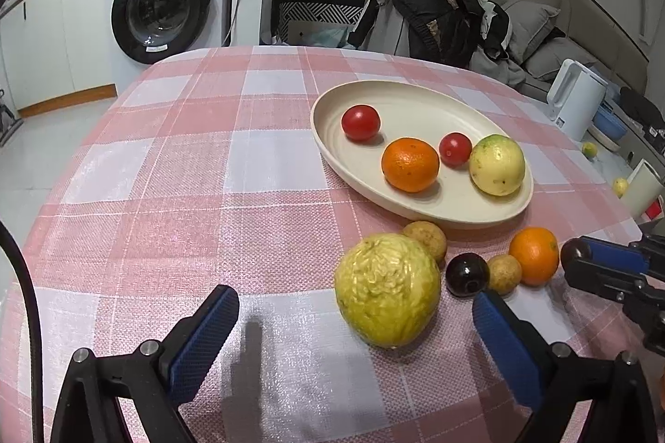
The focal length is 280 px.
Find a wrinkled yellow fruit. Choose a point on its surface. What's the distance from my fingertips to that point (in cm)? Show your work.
Where the fingertips would meet: at (353, 279), depth ≈ 13.1 cm
Wrinkled yellow fruit: at (387, 288), depth ≈ 10.2 cm
Forward = object depth - fingertip depth = 10.2 - 13.1 = -2.9 cm
Right of the fingertips ≈ 1.3 cm
Down from the fingertips ≈ -0.4 cm
Distance = √(forward² + right² + down²) = √((-2.9)² + 1.3² + (-0.4)²) = 3.2 cm
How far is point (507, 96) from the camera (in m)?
0.443
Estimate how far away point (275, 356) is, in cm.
11.3
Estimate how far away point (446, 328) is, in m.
0.137
